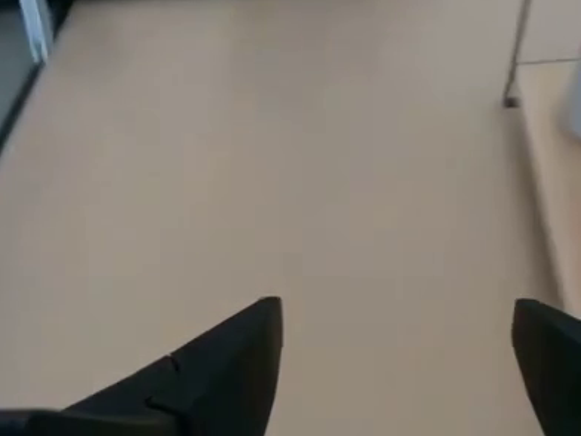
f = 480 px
Input: Guess how far the spot at pixel <477, 60> is from the lens. (Unit: cm)
Output: 48.2
Input: Estimate how far from the lens the spot at pixel <540, 181> is. (Unit: cm)
Output: 34.0
Input: Compute the depth of the spot at pixel <15, 111> in camera coordinates. (Unit: cm)
Output: 58.6
Input: Which is the more faraway one, the spot at pixel <55, 119> or the spot at pixel <174, 2>?
Output: spot at pixel <174, 2>
Input: How much distance lies between the spot at pixel <174, 2> and the spot at pixel <540, 181>, point to point? (Unit: cm)
Output: 52.7
Input: Distance of the spot at pixel <132, 51> relative to the spot at pixel <79, 312>? (Unit: cm)
Output: 34.9
Input: The spot at pixel <477, 60> to the spot at pixel <15, 111>, how far? (Unit: cm)
Output: 51.3
Input: How far back from the lens is the spot at pixel <132, 51>? (Unit: cm)
Output: 61.1
